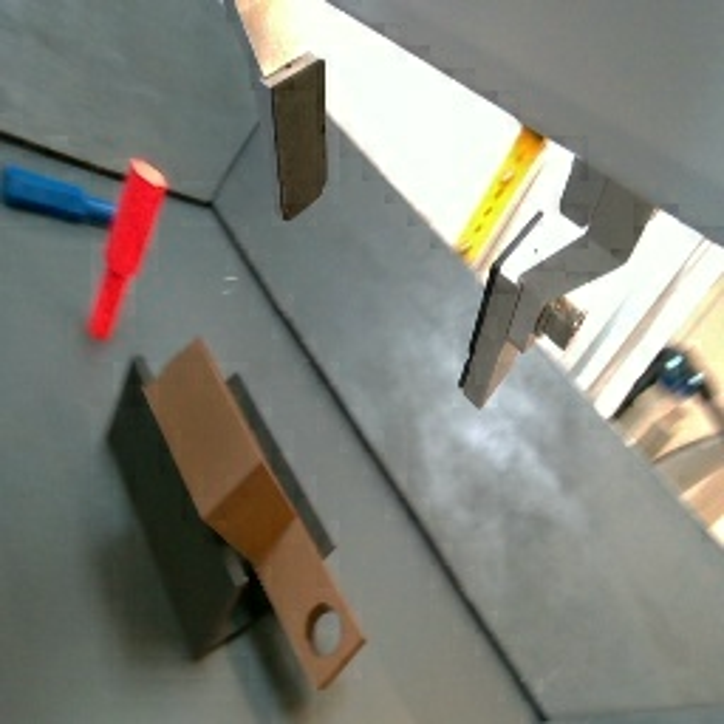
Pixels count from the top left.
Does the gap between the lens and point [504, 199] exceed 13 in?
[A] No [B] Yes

B

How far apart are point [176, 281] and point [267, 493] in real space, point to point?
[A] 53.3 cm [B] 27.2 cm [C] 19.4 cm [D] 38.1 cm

B

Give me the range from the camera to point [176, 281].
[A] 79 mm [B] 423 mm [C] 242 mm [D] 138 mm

B

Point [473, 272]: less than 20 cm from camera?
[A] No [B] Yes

A

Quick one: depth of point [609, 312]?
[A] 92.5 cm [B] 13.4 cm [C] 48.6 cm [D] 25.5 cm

C

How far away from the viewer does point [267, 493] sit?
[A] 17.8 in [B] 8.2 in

B

